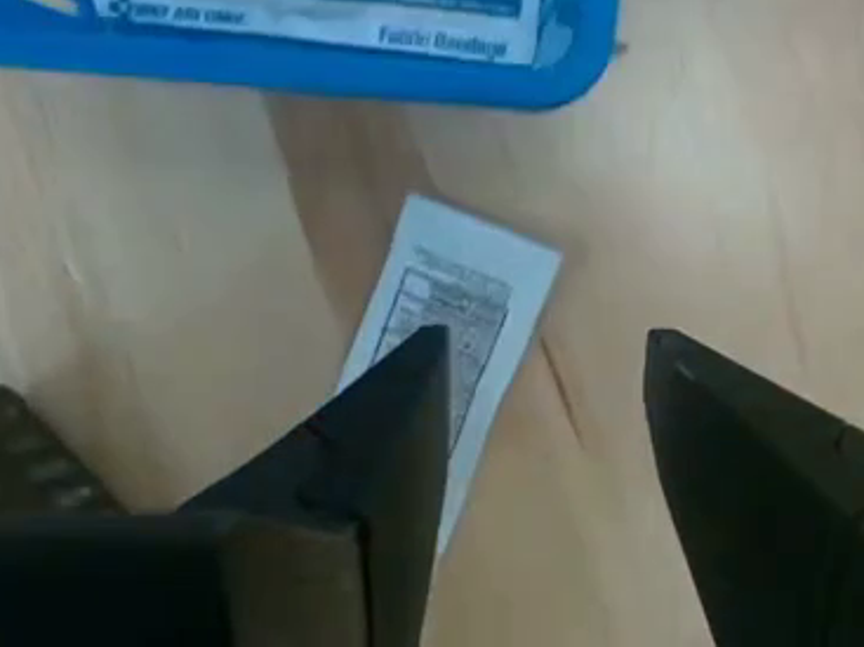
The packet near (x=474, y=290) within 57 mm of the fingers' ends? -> Yep
